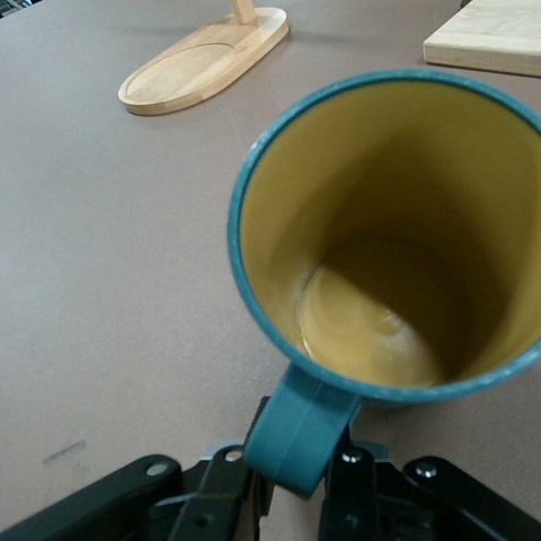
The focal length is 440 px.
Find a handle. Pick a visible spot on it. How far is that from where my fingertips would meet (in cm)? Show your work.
Where the fingertips would meet: pixel (302, 440), depth ~ 16.4 cm
Handle: pixel (293, 440), depth ~ 9.8 cm
Ahead = object depth - fingertip depth = 9.8 - 16.4 = -6.6 cm
Right of the fingertips ~ 0.2 cm
Down from the fingertips ~ -2.5 cm
Straight-line distance = sqrt(ahead**2 + right**2 + down**2) = sqrt((-6.6)**2 + 0.2**2 + (-2.5)**2) = 7.1 cm
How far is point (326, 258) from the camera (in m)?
0.171
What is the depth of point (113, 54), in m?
0.575
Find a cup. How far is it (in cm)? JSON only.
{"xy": [413, 224], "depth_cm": 15.7}
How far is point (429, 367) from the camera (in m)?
0.155
